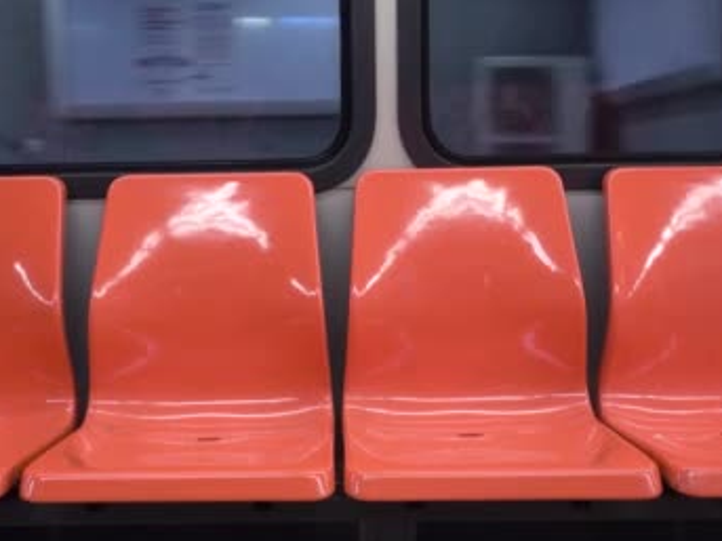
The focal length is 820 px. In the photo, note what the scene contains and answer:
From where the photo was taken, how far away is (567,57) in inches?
81.5

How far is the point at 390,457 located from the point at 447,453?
100 millimetres

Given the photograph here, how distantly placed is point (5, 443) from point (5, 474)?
20cm

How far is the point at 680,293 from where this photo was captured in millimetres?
1666

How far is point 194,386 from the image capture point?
1.61m

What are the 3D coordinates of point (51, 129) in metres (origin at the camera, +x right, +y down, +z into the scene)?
(-0.85, -0.39, 2.19)

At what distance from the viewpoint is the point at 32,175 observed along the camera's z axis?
71.1 inches

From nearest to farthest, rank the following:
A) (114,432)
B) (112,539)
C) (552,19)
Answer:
(114,432) → (112,539) → (552,19)

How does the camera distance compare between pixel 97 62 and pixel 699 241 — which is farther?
pixel 97 62

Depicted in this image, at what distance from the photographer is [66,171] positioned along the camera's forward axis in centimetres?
188

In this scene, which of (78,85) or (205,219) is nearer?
(205,219)

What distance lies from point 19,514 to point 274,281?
2.05 ft

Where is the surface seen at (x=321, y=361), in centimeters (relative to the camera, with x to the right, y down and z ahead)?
(-8, 18, 162)

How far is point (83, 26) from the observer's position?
234 centimetres

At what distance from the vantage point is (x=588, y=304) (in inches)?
75.2

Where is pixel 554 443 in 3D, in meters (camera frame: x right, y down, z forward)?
(0.33, 0.29, 1.42)

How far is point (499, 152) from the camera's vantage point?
6.41 ft

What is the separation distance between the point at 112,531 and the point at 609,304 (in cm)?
122

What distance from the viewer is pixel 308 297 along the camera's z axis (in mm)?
1624

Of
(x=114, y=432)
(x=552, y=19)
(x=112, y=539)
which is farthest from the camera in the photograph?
(x=552, y=19)

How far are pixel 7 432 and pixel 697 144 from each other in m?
1.69

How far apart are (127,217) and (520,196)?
0.81m
